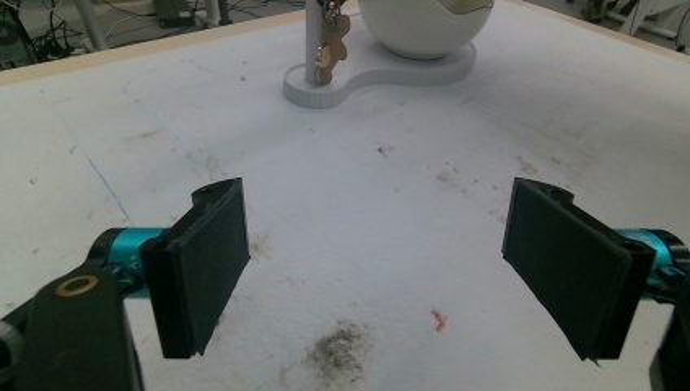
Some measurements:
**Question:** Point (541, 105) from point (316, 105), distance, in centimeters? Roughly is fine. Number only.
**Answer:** 23

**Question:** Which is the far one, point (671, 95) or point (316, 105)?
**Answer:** point (671, 95)

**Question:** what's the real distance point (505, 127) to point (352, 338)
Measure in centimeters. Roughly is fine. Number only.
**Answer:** 24

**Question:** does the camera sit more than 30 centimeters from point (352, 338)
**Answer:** No

